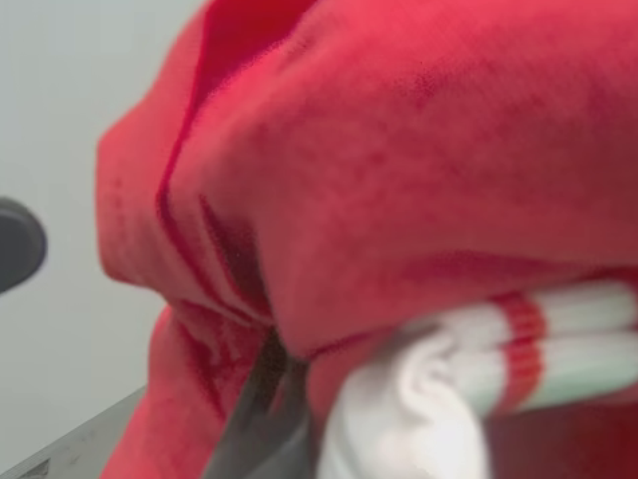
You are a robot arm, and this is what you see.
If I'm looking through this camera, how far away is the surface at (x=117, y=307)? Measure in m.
0.783

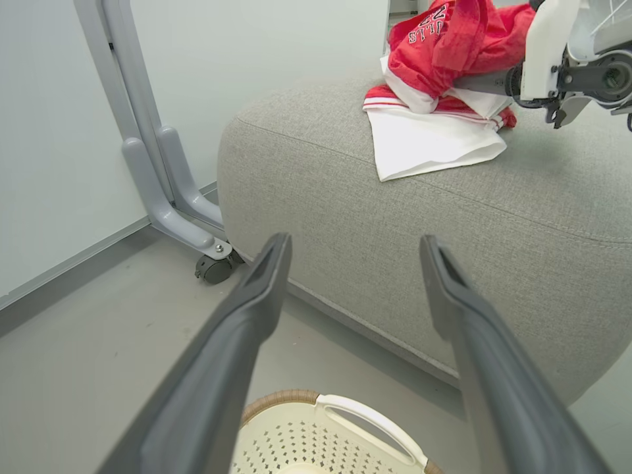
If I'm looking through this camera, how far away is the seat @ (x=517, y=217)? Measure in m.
0.296

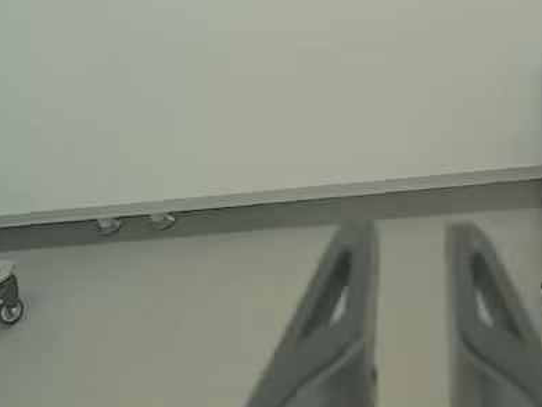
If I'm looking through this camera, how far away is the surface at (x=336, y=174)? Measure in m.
0.947

